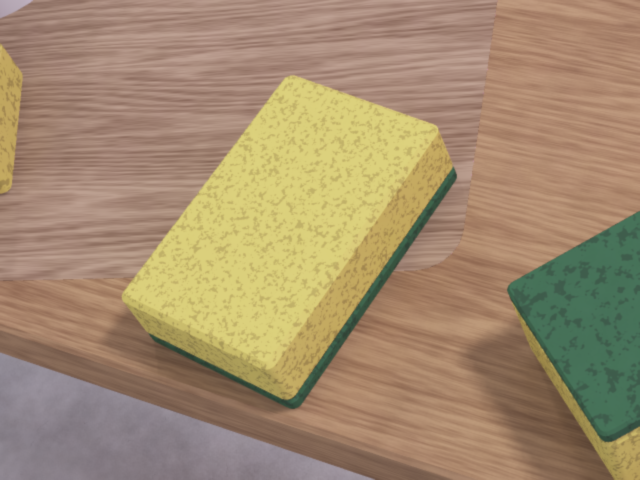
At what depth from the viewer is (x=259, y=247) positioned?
57.6cm

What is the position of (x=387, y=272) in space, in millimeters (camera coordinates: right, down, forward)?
(24, 12, 586)

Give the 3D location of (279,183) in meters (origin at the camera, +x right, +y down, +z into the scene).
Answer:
(-0.015, -0.021, 0.589)

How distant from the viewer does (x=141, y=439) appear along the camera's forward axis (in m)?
1.443

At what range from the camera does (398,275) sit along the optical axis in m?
0.589

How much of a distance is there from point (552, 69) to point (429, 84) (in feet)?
0.159

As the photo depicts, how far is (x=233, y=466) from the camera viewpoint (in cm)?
139.7

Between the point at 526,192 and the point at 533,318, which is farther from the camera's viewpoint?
the point at 526,192

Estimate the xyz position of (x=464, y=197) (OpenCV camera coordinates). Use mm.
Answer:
(53, -16, 599)

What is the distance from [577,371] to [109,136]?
0.839 feet

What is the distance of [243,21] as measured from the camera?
0.688m

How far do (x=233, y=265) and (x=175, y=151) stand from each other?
0.099m

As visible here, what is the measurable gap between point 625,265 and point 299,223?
0.121 m

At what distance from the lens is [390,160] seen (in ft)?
1.900

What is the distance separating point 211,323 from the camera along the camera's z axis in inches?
22.18

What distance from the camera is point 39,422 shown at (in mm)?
1489

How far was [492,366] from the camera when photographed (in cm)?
55.5

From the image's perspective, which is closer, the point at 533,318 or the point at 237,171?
the point at 533,318

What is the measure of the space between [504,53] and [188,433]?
2.807 ft

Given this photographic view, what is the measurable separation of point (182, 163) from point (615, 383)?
0.749ft
